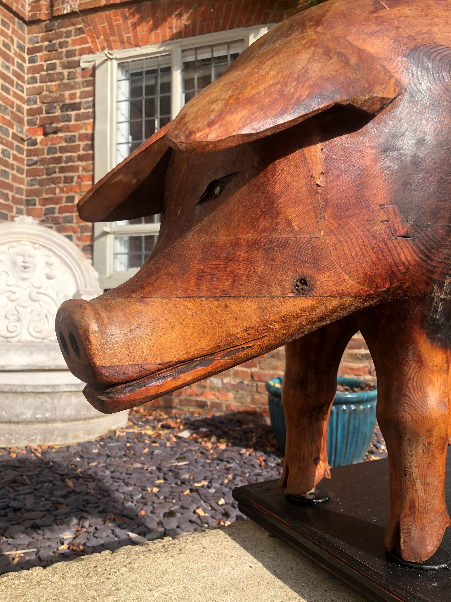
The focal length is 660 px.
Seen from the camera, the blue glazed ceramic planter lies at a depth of 7.6 ft.
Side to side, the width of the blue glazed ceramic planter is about 1.2 ft.
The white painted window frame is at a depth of 11.5 ft.
